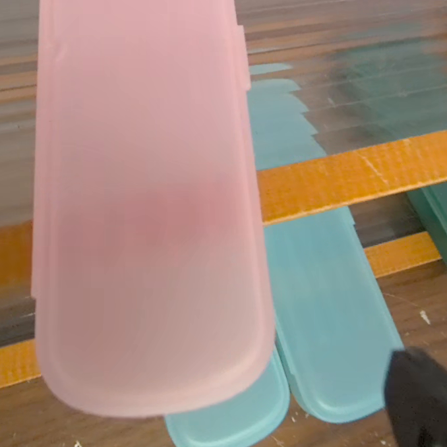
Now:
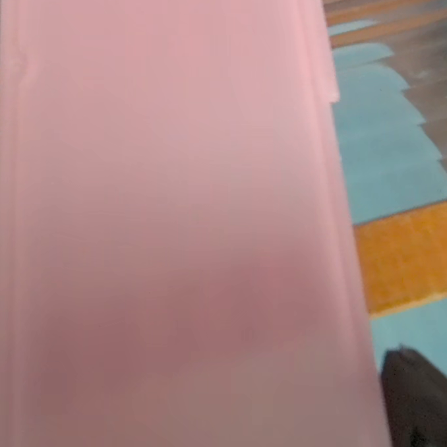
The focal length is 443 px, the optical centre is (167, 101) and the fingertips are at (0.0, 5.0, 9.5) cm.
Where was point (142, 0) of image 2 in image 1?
[135, 16]
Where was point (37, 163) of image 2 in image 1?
[64, 111]
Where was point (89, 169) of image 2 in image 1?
[102, 114]
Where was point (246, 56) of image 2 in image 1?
[197, 56]
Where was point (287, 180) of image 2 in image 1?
[219, 130]
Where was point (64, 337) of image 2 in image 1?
[78, 224]
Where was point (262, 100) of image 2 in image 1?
[206, 83]
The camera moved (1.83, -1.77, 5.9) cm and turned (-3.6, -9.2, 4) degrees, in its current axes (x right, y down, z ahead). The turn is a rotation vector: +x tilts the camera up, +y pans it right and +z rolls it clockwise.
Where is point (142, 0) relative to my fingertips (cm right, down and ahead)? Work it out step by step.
In image 1: (135, 16)
Lens distortion: small
With the camera's turn undone = (135, 16) rotated by (3.6, 9.2, -4) degrees = (199, -13)
Shift in x = 199 - 142 = 57 px
Pixels from centre = 199 - 167 = 32 px
Depth = (focal length × move right - pixels from centre × move ahead) / shift = (443 × 1.83 - 32 × 5.9) / 57 = (810.69 - 188.8) / 57 = 621.89 / 57 = 10.9 cm
Right of the camera ≈ -0.6 cm
Down from the camera ≈ -2.3 cm
Offset = (right, down, depth) - fingertips = (-0.6, -2.3, 10.9) - (0.0, 5.0, 9.5) = (-0.6, -7.3, 1.4) cm
Between the fingers? no
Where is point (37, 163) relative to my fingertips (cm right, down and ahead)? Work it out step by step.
In image 1: (64, 111)
Lens distortion: small
With the camera's turn undone = (64, 111) rotated by (3.6, 9.2, -4) degrees = (137, 88)
Shift in x = 137 - 37 = 100 px
Pixels from centre = 137 - 167 = -30 px
Depth = (focal length × move right - pixels from centre × move ahead) / shift = (443 × 1.83 - (-30) × 5.9) / 100 = (810.69 - (-177)) / 100 = 987.69 / 100 = 9.9 cm
Right of the camera = (x - centre x) × depth / focal length = (37 - 167) × 9.9 / 443 = -2.9 cm
Down from the camera = (y - centre y) × depth / focal length = (163 - 101) × 9.9 / 443 = 1.4 cm
Offset = (right, down, depth) - fingertips = (-2.9, 1.4, 9.9) - (0.0, 5.0, 9.5) = (-2.9, -3.6, 0.4) cm
Between the fingers? no
